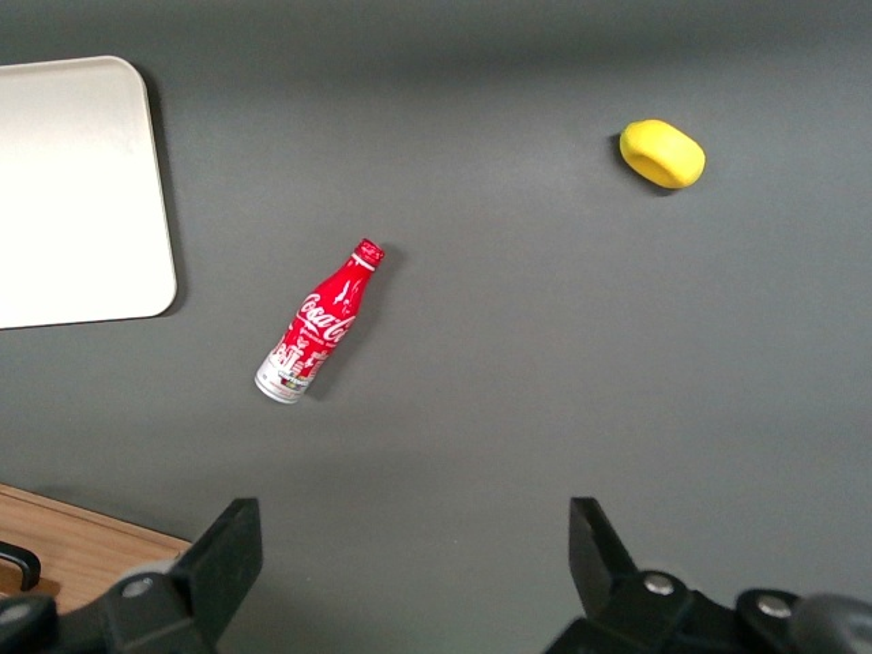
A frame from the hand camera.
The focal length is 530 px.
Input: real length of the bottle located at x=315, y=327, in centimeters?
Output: 18.9
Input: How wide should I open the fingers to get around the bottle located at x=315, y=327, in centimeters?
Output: 5.1
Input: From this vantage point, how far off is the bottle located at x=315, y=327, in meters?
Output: 0.517
